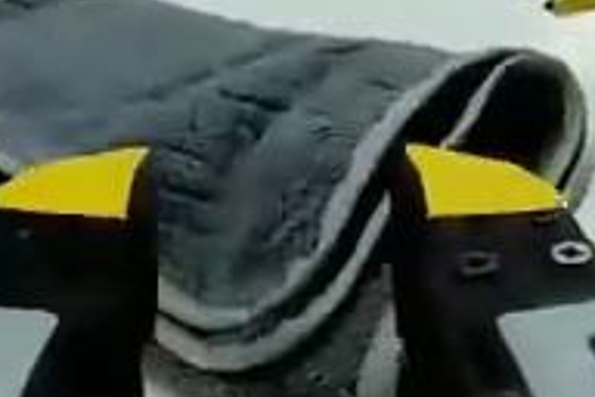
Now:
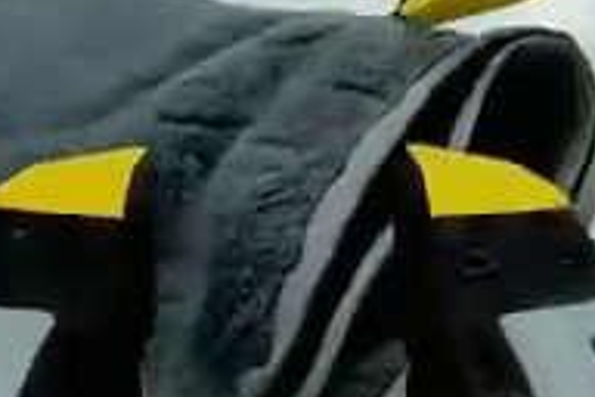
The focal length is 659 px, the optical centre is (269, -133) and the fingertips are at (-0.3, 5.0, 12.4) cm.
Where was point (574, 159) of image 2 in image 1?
[560, 162]
